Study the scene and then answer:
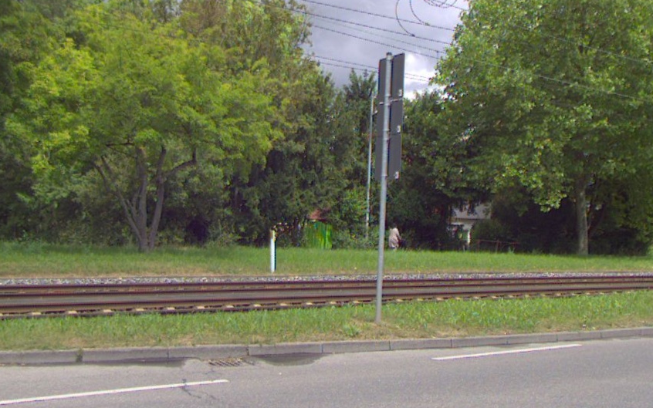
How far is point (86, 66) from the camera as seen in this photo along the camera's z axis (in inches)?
833

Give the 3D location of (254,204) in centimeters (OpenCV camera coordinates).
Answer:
(-336, -1, 3482)

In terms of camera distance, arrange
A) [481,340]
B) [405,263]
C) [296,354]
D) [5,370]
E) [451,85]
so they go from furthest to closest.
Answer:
1. [451,85]
2. [405,263]
3. [481,340]
4. [296,354]
5. [5,370]

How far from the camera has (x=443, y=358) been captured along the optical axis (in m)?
9.12

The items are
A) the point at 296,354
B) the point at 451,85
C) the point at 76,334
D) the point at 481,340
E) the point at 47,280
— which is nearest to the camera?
the point at 76,334

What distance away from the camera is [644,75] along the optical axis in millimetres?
34231

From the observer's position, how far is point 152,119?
21.3m

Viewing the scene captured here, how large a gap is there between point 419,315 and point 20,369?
579 centimetres

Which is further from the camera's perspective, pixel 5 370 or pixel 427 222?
pixel 427 222

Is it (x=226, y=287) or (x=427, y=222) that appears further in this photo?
(x=427, y=222)

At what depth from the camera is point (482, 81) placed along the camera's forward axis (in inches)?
1588

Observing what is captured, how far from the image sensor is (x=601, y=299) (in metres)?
14.6

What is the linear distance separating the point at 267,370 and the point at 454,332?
362cm

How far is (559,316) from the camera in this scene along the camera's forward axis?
12383mm

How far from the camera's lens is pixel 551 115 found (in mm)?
36443

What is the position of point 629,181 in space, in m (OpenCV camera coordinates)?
(16.01, -1.07, 42.89)

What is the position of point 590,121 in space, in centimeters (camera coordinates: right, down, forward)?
(1117, -336, 3436)

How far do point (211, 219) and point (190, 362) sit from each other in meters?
26.7

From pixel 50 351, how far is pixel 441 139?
34.1 meters

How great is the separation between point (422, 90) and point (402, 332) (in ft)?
122

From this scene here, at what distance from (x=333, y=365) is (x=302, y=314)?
7.45 feet

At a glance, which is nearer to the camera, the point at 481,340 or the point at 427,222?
the point at 481,340

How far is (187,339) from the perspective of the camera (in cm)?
890
